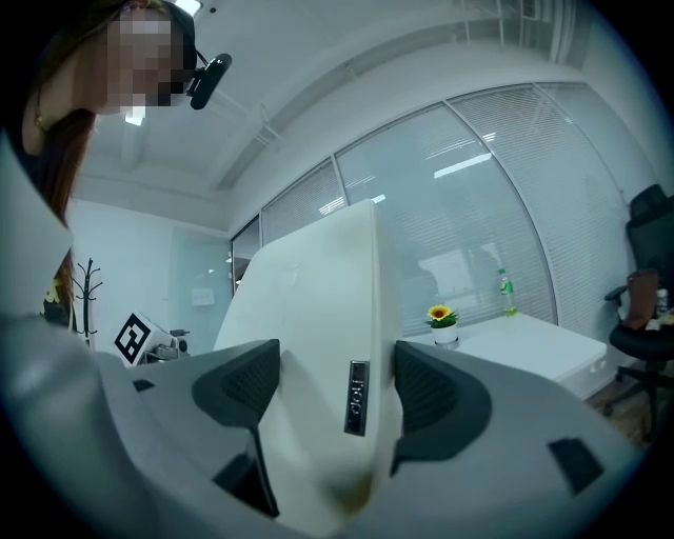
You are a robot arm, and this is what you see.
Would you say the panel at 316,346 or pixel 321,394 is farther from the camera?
the panel at 316,346
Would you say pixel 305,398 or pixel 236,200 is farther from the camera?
pixel 236,200
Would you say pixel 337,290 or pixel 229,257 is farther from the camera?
pixel 229,257
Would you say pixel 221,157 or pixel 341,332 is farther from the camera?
pixel 221,157
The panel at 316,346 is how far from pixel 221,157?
about 279.5 cm
